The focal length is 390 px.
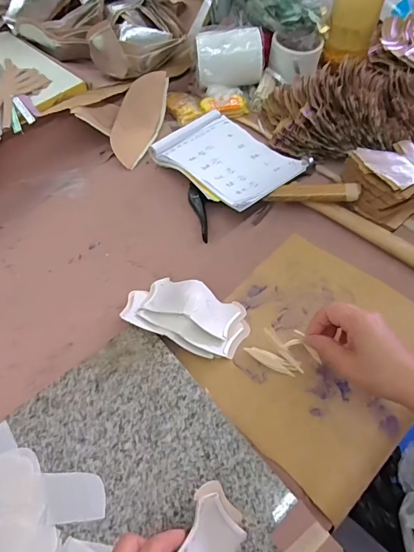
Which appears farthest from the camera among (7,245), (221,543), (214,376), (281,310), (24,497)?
(7,245)

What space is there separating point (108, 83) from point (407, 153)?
482 mm

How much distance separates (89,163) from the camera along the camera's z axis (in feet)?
2.121

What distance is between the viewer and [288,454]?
0.390 meters

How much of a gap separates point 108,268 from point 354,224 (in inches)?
13.59

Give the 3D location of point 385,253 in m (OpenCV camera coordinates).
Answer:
(0.238, -0.031, 0.517)

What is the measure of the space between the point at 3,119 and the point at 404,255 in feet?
1.934

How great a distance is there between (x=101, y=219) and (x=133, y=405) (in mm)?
288

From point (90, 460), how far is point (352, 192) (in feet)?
1.464

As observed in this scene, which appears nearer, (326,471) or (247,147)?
(326,471)

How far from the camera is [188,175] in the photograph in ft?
1.831

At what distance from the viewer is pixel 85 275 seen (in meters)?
0.523

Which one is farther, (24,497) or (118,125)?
(118,125)

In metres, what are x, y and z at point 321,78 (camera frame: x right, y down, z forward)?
(0.185, -0.320, 0.622)

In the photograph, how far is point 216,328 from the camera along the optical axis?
1.458 feet

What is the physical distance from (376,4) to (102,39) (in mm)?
465

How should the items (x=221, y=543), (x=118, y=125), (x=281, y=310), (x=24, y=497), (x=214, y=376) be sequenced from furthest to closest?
1. (x=118, y=125)
2. (x=281, y=310)
3. (x=214, y=376)
4. (x=24, y=497)
5. (x=221, y=543)

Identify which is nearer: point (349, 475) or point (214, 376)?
point (349, 475)

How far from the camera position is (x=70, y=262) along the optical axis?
1.764ft

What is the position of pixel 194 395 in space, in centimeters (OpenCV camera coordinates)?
(-1.3, 12.4, 40.4)

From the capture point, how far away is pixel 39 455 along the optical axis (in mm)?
378

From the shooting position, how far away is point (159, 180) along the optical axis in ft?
1.971

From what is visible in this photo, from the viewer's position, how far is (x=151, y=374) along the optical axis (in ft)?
1.377
